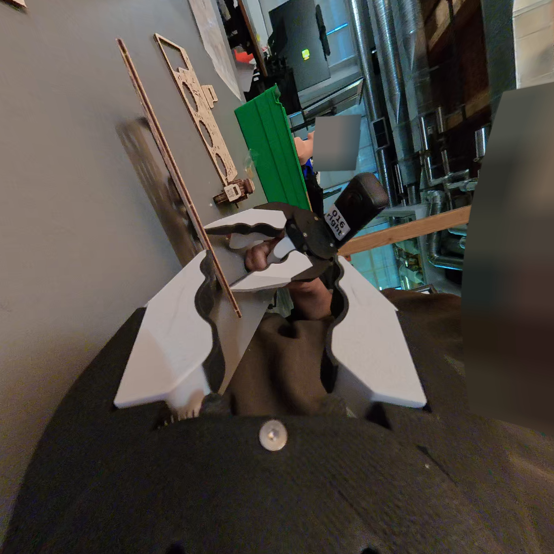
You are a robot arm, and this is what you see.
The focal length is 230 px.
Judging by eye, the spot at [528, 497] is 0.178 metres from the camera.
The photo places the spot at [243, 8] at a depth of 1.875 metres.
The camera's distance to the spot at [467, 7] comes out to 2.928 metres.
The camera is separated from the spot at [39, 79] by 0.117 metres.
